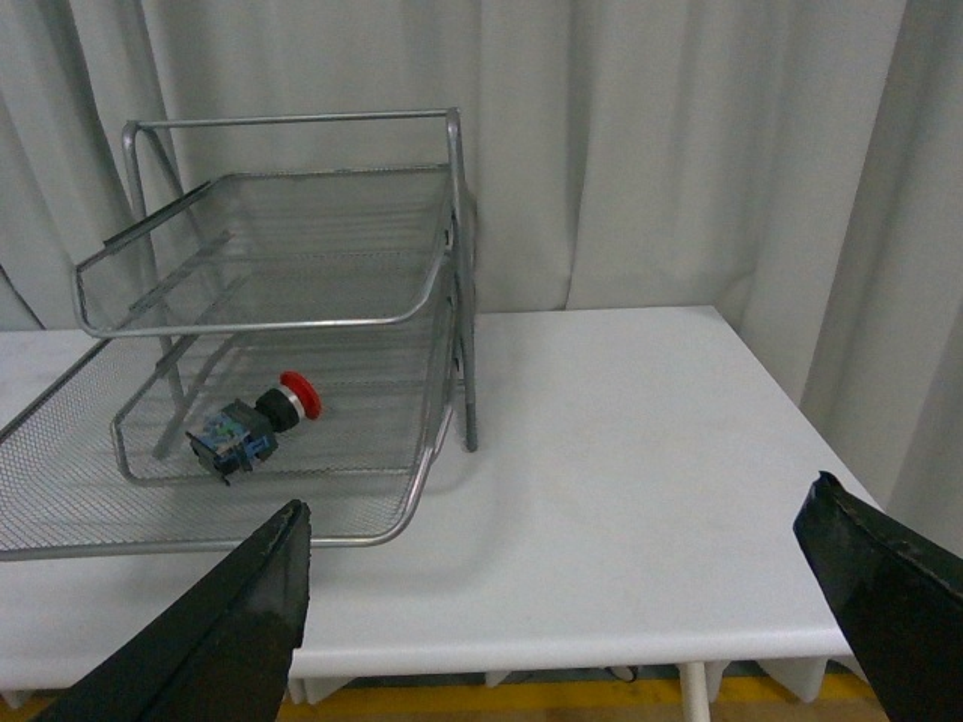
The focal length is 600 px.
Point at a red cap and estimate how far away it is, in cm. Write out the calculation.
Position in the image: (292, 379)
Edges: (286, 371), (319, 414)
Apparent size = sqrt((319 - 286)^2 + (414 - 371)^2) = 54 px
True size: about 3.6 cm
Depth = focal length * true size / apparent size = 600 * 3.6 / 54 = 40.0 cm
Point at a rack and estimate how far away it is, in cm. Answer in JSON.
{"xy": [328, 274], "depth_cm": 67.7}
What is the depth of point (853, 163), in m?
0.582
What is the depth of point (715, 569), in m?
0.412
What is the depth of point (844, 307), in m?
0.704
